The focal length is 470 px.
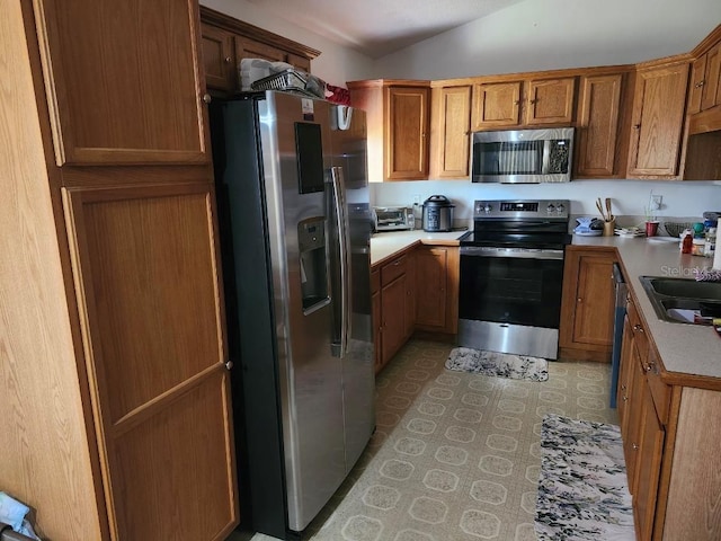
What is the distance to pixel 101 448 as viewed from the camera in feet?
4.11

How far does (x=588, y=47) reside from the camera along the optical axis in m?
3.71

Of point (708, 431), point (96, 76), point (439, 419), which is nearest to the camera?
point (96, 76)

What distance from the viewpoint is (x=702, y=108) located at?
2.90 metres

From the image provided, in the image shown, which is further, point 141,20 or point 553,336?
point 553,336

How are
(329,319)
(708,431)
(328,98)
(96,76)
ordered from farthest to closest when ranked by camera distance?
(328,98), (329,319), (708,431), (96,76)

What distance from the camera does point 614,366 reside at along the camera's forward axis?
9.49ft

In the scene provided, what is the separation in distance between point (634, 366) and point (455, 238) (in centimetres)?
191

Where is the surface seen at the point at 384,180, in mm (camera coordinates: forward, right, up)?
(3947, 202, 745)

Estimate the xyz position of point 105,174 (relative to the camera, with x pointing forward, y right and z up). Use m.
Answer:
(1.20, -0.64, 0.24)

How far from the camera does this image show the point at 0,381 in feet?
4.39

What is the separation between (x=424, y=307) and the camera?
3.98m

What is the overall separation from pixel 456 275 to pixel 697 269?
1668 mm

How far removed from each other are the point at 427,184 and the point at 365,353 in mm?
2400

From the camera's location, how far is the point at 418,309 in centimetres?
400

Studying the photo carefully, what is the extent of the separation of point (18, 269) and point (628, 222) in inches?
159

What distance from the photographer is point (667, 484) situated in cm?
146

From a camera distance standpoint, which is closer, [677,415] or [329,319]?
[677,415]

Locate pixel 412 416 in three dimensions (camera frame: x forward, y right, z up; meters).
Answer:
(2.89, 0.32, -0.89)

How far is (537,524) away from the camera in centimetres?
202

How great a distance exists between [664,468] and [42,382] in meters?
1.82

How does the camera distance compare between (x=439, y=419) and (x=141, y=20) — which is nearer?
(x=141, y=20)

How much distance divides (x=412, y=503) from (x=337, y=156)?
5.22ft
